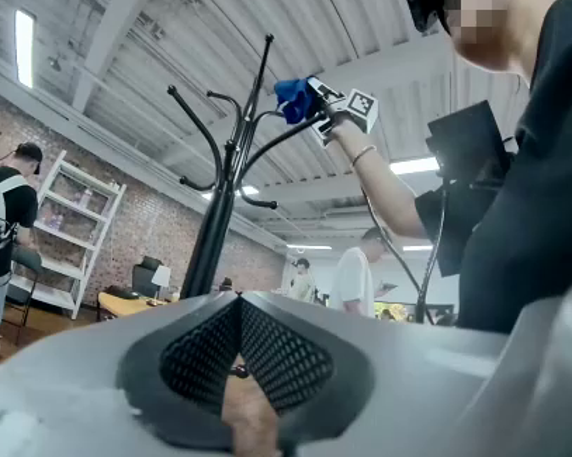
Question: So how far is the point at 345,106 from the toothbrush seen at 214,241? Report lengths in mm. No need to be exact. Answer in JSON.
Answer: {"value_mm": null}

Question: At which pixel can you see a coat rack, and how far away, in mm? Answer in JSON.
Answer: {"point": [222, 207], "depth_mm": 394}

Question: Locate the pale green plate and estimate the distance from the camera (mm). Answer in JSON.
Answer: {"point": null, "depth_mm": null}

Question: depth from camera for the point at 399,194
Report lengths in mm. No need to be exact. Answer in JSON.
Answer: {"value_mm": 397}

